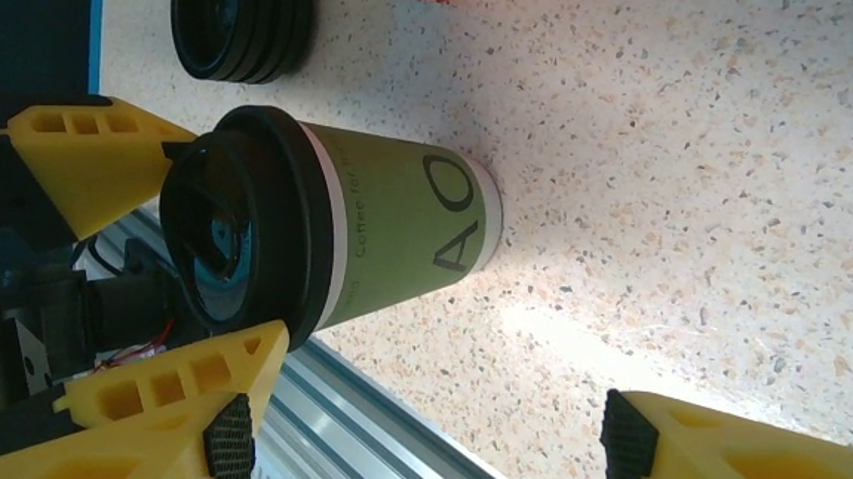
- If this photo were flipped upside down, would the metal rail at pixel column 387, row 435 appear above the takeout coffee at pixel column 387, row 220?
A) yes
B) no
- A
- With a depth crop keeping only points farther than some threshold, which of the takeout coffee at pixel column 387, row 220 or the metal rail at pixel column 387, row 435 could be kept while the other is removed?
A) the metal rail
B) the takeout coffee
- A
